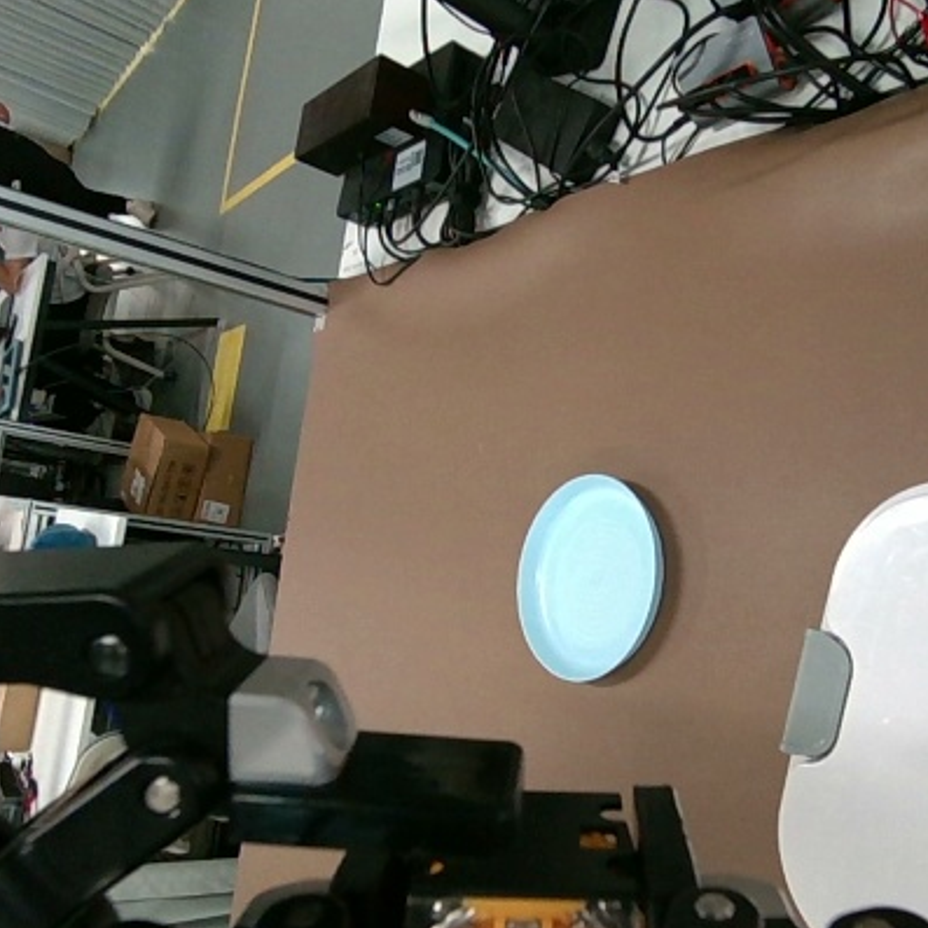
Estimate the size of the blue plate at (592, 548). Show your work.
True span ≈ 18.2 cm
Edges: (590, 475), (590, 679)
Span in the image = 679 - 475 = 204 px
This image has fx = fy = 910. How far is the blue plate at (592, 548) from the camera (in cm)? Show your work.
Depth = focal length × true span / span in the image = 910 × 18.2 / 204 = 81.2 cm
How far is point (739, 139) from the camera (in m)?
0.778
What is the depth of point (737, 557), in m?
0.707
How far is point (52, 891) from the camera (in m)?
0.133
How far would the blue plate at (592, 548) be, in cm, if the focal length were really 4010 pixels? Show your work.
Depth = focal length × true span / span in the image = 4010 × 18.2 / 204 = 357.8 cm
